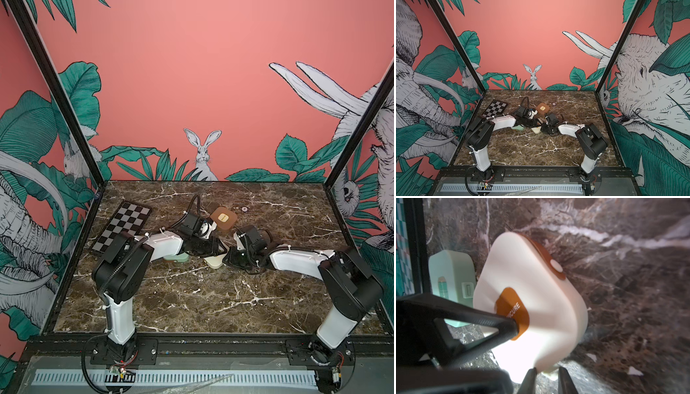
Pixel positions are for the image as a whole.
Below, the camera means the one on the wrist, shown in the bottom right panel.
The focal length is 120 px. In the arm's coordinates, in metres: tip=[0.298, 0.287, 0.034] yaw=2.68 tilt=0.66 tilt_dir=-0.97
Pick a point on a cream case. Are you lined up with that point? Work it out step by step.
Cream case: at (544, 299)
Spot straight below the gripper: (547, 371)
Offset right in the image ≈ 0.000 m
Offset up in the image ≈ 0.056 m
Image right, in the arm's axes = (cos(yaw), sin(yaw)) = (cos(2.68), sin(2.68)) = (-0.895, 0.445)
Image up, in the arm's axes = (-sin(yaw), cos(yaw)) = (-0.445, -0.895)
Move = offset right · image right + offset up · image up = 0.000 · (-0.895, 0.445) + 0.056 · (-0.445, -0.895) = (-0.025, -0.050) m
Goal = tip + move = (0.298, 0.287) + (-0.025, -0.050) = (0.273, 0.237) m
Distance to move = √((-0.025)² + (-0.050)²) = 0.056 m
Lined up (within 0.02 m)? 0.056 ≥ 0.02, so no
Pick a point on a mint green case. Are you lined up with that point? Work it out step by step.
Mint green case: at (453, 275)
Spot straight below the gripper: (547, 371)
Offset right in the image ≈ -0.146 m
Offset up in the image ≈ 0.076 m
Image right, in the arm's axes = (cos(yaw), sin(yaw)) = (cos(2.68), sin(2.68)) = (-0.895, 0.445)
Image up, in the arm's axes = (-sin(yaw), cos(yaw)) = (-0.445, -0.895)
Move = offset right · image right + offset up · image up = -0.146 · (-0.895, 0.445) + 0.076 · (-0.445, -0.895) = (0.097, -0.133) m
Goal = tip + move = (0.298, 0.287) + (0.097, -0.133) = (0.395, 0.154) m
Distance to move = √(0.097² + (-0.133)²) = 0.165 m
Lined up (within 0.02 m)? 0.165 ≥ 0.02, so no
